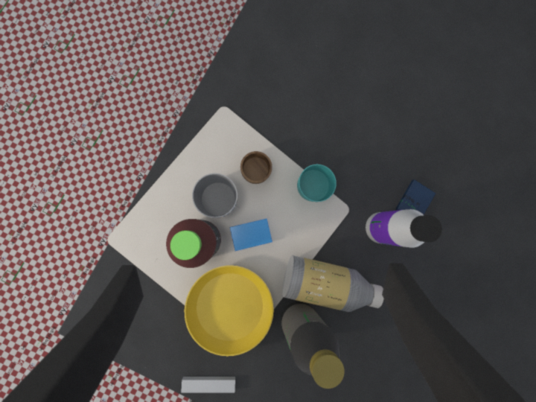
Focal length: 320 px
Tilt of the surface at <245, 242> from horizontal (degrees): 0
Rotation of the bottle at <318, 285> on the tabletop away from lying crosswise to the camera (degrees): 13
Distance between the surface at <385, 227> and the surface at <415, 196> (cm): 11
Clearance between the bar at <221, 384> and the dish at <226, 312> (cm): 4
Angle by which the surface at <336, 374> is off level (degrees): 0
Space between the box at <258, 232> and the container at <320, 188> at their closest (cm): 6
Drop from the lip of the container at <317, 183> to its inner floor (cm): 3
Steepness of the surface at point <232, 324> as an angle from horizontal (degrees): 0
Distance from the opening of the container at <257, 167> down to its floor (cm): 2
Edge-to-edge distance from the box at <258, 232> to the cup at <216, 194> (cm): 2
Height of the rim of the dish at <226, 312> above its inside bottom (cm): 2
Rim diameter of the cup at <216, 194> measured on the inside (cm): 5
